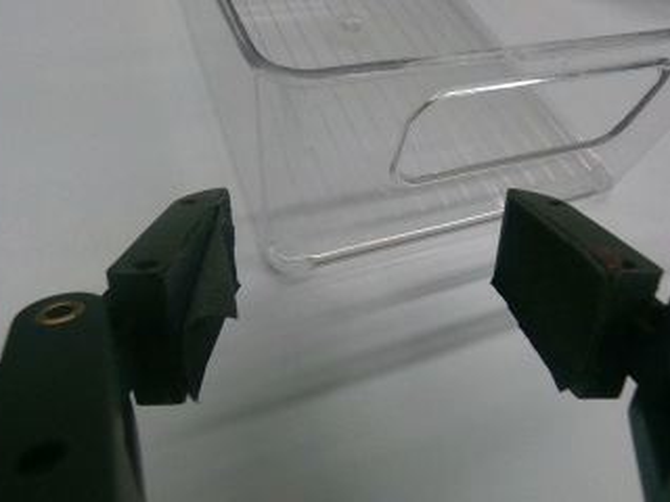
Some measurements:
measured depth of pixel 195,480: 0.120 meters.
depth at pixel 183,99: 0.194 meters.
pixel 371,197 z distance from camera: 0.133 meters.
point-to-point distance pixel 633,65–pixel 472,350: 0.094 meters.
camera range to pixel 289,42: 0.221 meters.
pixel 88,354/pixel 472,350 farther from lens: Pixel 472,350.
